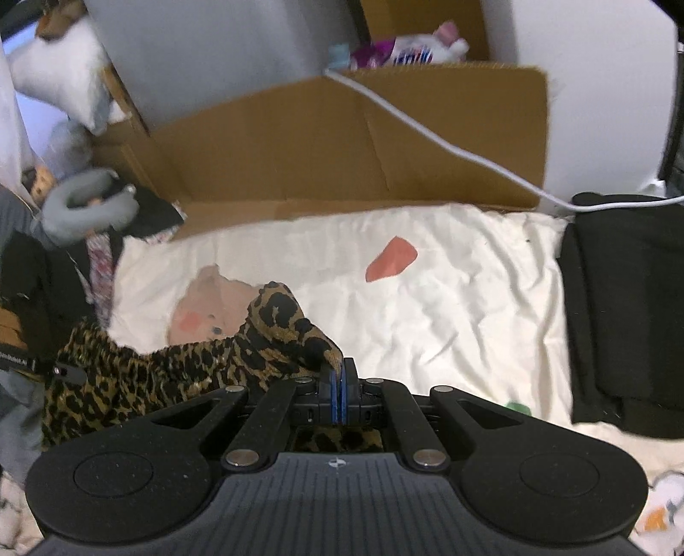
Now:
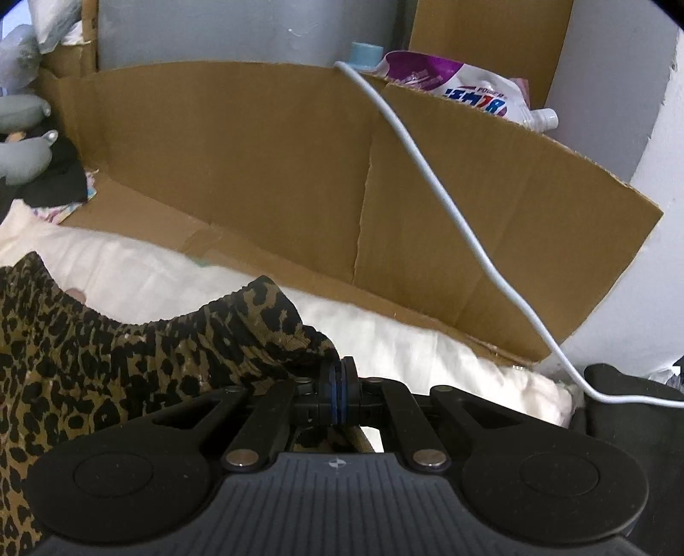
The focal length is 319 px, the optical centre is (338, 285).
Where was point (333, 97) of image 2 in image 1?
[331, 92]
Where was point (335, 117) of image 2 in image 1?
[337, 102]
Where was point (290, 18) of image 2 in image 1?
[281, 49]
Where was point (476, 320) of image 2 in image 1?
[476, 191]
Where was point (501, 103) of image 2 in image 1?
[428, 52]
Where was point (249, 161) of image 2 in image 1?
[297, 148]
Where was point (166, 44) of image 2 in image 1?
[201, 95]
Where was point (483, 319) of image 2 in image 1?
[480, 189]
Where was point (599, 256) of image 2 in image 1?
[528, 116]
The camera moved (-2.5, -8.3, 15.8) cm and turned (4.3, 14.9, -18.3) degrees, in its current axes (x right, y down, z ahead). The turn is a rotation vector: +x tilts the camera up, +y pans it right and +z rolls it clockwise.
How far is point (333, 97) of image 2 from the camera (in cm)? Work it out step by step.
Same point in image 1: (331, 92)
Lens distortion: too large to triangulate
Estimated depth ≈ 23.3 cm
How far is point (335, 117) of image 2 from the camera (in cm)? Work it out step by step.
Same point in image 1: (337, 102)
Lens distortion: too large to triangulate
Estimated depth ≈ 24.4 cm
